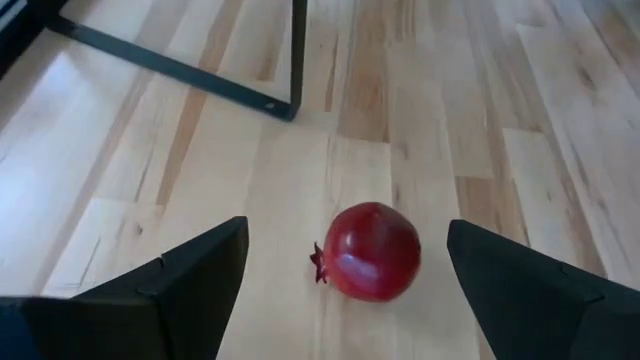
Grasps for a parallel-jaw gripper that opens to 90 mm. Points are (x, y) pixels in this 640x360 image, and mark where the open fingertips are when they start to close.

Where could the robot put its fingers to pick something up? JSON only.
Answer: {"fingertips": [[312, 222], [422, 304]]}

